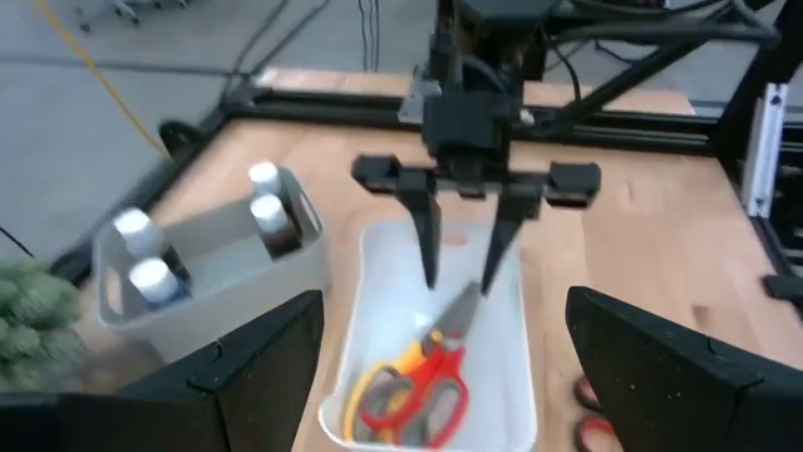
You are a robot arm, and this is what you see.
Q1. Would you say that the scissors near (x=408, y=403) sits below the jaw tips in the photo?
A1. yes

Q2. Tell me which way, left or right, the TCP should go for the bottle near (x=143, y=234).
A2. left

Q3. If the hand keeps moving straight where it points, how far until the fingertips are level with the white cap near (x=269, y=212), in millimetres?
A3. 249 millimetres

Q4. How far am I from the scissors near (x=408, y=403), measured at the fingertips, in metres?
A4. 0.226 metres

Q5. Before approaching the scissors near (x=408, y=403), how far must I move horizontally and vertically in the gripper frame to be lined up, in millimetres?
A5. 8 millimetres left / 172 millimetres down

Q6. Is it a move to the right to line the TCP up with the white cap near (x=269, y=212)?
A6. no

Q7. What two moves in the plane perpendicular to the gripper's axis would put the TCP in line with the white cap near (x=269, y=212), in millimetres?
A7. 132 millimetres left / 54 millimetres down

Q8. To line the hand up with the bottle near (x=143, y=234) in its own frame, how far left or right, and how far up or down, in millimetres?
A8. 246 millimetres left / 72 millimetres down

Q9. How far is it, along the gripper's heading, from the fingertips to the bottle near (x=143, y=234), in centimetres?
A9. 24.2 centimetres

